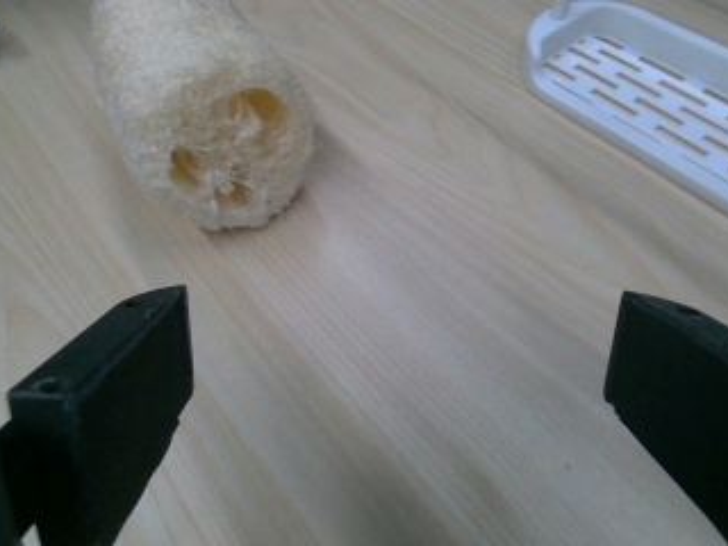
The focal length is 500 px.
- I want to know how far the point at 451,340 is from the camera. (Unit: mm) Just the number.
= 159
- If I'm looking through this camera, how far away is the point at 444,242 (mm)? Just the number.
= 179
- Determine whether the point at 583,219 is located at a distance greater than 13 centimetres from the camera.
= yes
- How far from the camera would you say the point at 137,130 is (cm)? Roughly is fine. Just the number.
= 14
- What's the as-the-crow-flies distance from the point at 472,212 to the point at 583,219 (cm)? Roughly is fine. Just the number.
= 4
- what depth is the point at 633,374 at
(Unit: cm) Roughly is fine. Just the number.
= 9
